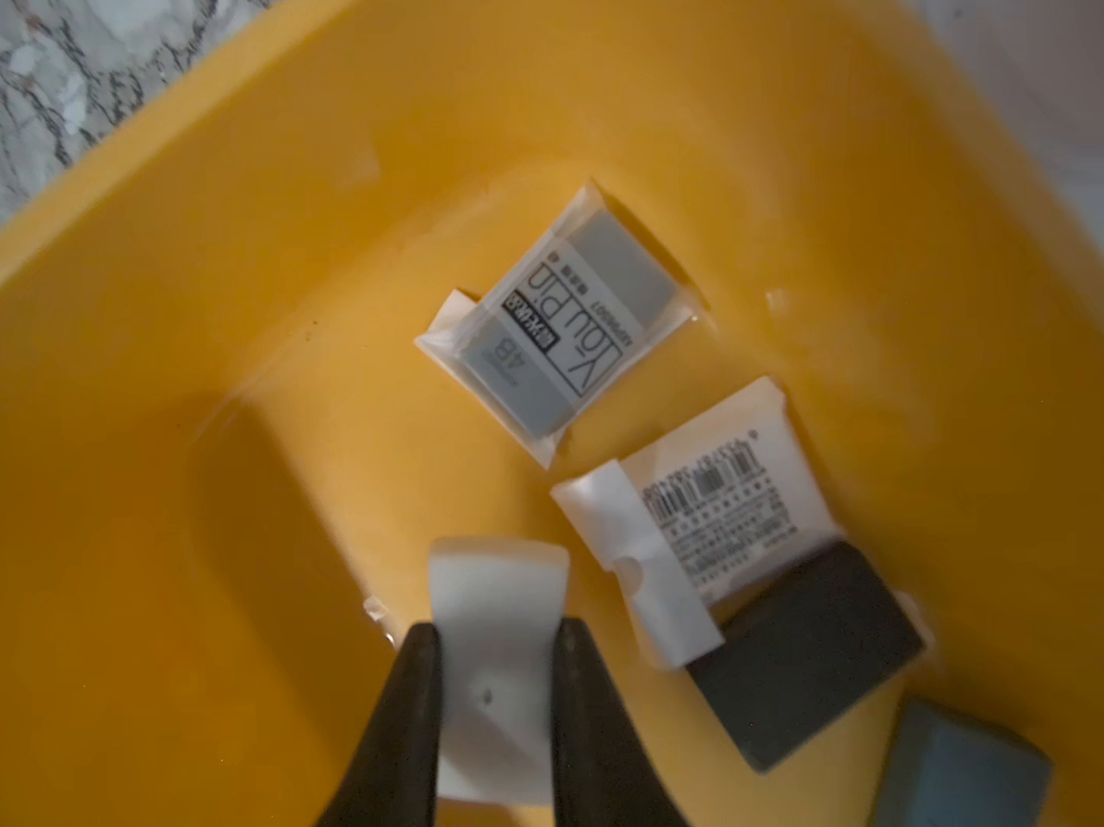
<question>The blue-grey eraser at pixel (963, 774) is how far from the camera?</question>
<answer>4.3 inches</answer>
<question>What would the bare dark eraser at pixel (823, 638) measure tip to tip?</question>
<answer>1.8 inches</answer>
